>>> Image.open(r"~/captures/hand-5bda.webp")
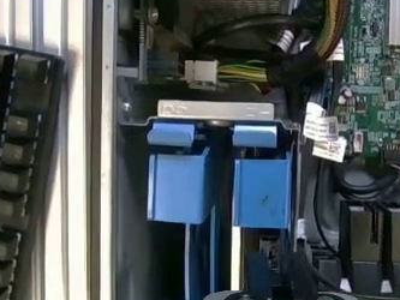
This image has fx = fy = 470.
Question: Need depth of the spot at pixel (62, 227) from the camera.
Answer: Roughly 0.370 meters.

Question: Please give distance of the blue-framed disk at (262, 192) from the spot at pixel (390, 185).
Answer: Roughly 0.148 meters.

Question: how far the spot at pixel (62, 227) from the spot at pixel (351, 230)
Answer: Roughly 0.224 meters.

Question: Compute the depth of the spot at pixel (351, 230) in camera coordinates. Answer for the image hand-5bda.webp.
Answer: Roughly 0.239 meters.

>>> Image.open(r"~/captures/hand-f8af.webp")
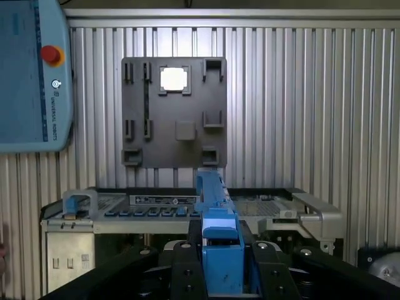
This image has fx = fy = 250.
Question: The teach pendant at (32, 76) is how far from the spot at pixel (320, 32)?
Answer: Roughly 0.565 meters.

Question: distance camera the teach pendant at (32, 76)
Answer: Roughly 0.451 meters.

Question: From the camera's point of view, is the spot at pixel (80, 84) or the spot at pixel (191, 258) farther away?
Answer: The spot at pixel (80, 84).

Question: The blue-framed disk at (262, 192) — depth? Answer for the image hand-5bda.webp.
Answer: Roughly 0.180 meters.

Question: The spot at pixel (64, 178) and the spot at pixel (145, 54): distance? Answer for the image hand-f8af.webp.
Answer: Roughly 0.296 meters.

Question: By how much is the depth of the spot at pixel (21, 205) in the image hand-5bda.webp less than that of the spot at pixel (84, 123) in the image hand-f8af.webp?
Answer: 0.149 meters.

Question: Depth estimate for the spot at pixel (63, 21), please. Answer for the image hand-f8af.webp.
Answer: Roughly 0.444 meters.

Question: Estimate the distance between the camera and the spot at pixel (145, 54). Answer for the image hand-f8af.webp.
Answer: Roughly 0.485 meters.

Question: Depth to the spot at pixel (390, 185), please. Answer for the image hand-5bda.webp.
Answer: Roughly 0.292 meters.

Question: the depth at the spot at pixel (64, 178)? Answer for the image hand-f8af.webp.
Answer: Roughly 0.493 meters.

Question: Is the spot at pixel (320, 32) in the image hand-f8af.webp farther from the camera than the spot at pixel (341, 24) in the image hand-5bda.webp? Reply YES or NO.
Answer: YES.

